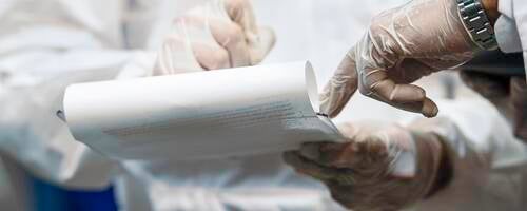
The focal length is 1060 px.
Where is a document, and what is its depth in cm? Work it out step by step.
Pixel: (200, 113)
Edges: (65, 117), (327, 117)
Size in the image = 327 - 65 = 262 px
Physical size ~ 20.5 cm
Depth = focal length * physical size / size in the image = 1060 * 20.5 / 262 = 82.9 cm
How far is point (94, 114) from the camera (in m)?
0.828
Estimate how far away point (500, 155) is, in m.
1.117
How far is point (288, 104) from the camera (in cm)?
80.5
